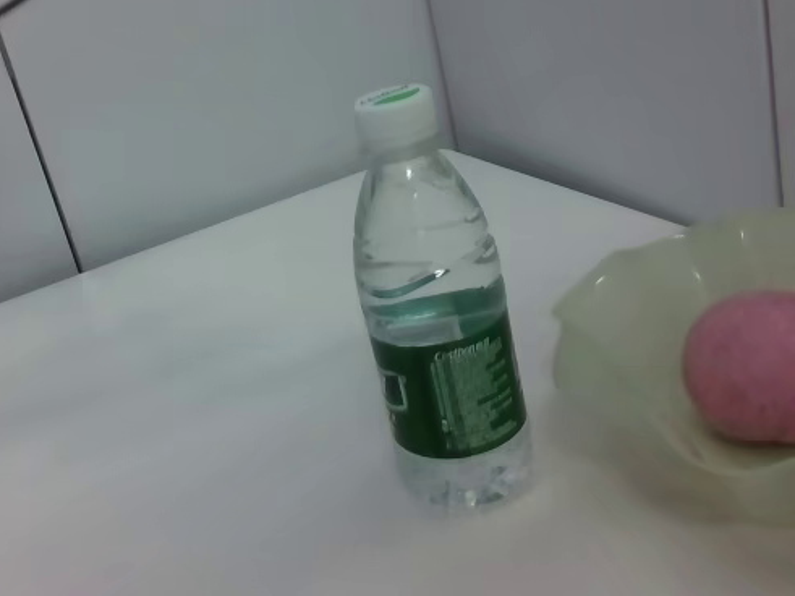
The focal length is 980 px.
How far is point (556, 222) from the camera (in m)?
0.683
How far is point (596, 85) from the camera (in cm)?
68.0
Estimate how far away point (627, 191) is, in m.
0.690
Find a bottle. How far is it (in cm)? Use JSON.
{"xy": [433, 300], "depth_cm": 37.8}
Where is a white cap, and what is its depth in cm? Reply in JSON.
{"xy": [394, 117], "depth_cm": 36.6}
